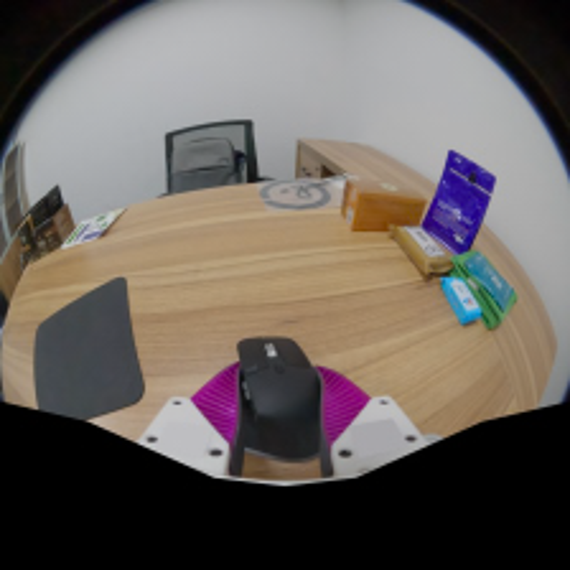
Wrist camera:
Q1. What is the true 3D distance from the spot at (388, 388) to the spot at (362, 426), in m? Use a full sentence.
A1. Taking depth into account, the spot at (388, 388) and the spot at (362, 426) are 0.133m apart.

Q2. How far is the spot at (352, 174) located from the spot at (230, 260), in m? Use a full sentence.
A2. The Euclidean distance from the spot at (352, 174) to the spot at (230, 260) measures 0.530m.

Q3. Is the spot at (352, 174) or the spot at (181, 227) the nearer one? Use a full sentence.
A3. In this photo, of the spot at (352, 174) and the spot at (181, 227), the one closer to the camera is the spot at (181, 227).

